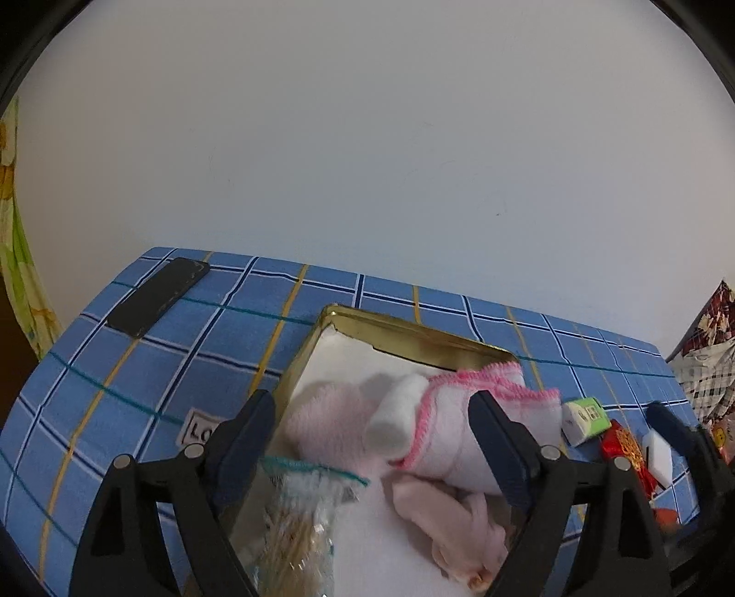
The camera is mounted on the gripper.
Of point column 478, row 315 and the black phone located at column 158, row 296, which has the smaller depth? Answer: black phone located at column 158, row 296
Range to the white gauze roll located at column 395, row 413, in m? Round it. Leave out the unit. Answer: 0.17
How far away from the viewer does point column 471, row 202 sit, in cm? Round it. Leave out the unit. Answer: 32
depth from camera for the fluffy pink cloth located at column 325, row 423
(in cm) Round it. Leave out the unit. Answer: 18
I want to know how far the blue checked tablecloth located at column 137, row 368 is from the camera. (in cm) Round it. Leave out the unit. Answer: 21
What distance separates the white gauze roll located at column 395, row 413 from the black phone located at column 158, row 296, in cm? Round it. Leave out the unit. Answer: 32
